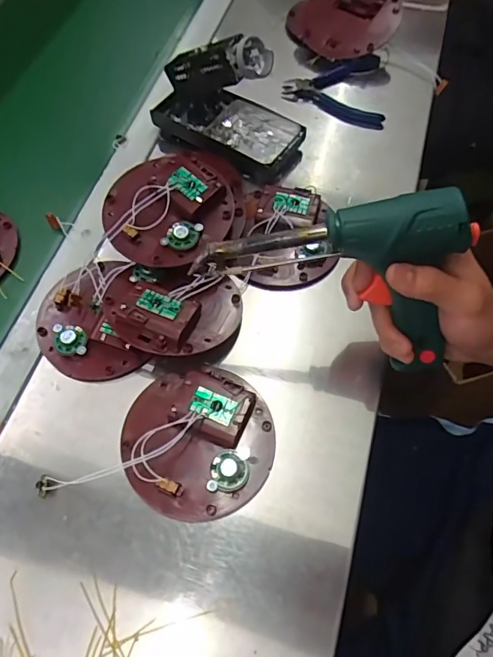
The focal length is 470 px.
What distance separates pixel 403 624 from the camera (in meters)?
0.458

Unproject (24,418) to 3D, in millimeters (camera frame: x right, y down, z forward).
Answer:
(-189, 76, 398)

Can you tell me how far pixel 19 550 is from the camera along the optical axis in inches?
13.85

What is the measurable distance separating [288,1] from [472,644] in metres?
0.862

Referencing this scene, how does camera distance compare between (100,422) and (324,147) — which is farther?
(324,147)

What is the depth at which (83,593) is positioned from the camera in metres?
0.338

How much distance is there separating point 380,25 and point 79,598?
0.692 m

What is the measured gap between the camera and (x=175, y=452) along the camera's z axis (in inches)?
14.65

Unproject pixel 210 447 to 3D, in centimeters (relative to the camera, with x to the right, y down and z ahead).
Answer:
(-3.0, 9.6, 38.0)

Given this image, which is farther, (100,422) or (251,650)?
(100,422)

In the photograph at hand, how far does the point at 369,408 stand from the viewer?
1.744 feet

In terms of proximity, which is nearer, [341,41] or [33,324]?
[33,324]

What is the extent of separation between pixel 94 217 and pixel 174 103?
0.177m

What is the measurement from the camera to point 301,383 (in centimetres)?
55.3

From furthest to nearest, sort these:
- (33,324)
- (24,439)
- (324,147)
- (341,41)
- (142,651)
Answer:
1. (341,41)
2. (324,147)
3. (33,324)
4. (24,439)
5. (142,651)

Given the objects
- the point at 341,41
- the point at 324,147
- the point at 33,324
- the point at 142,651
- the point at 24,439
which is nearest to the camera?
the point at 142,651

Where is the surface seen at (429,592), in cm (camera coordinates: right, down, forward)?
(17.5, 25.4, 45.9)

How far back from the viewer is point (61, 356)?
42.0 centimetres

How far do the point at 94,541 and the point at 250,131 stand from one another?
45.6 cm

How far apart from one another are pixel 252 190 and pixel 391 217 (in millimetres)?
259

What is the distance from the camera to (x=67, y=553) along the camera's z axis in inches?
13.84

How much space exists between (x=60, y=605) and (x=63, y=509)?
65 millimetres

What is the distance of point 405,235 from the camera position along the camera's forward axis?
1.009 feet
